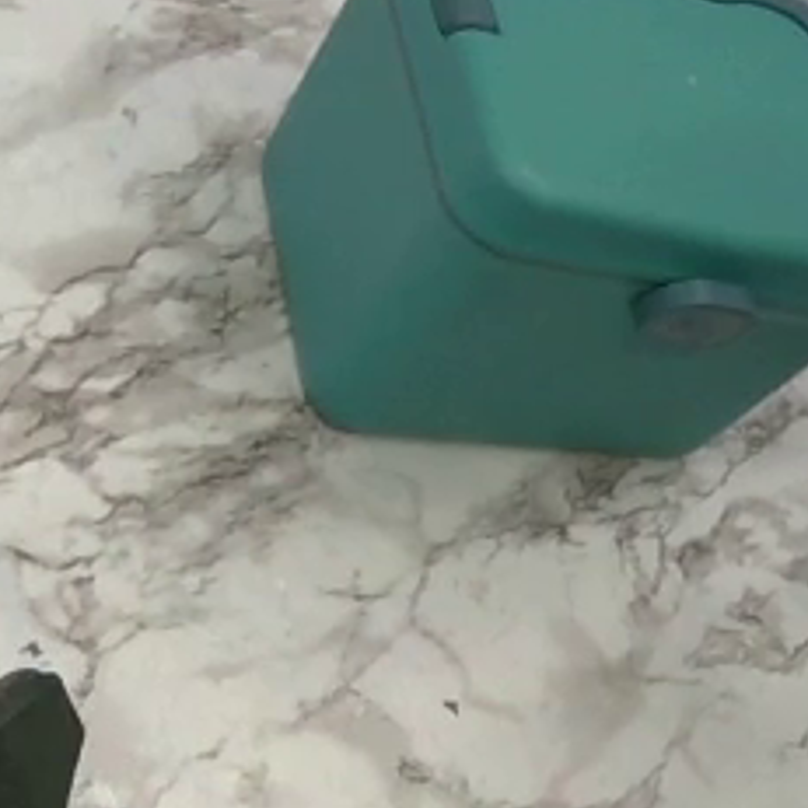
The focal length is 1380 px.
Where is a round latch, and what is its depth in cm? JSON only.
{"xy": [694, 316], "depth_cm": 49.4}
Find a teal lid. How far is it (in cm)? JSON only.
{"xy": [641, 117], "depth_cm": 48.2}
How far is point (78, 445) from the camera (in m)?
0.48
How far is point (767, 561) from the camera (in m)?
0.65
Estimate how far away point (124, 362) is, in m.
0.51
